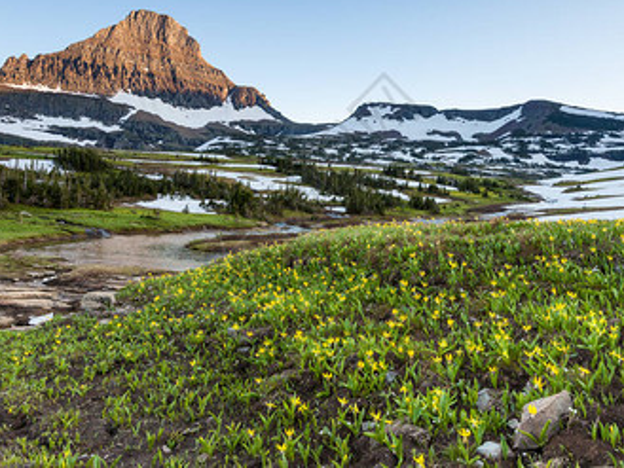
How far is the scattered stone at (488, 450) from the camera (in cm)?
425.8
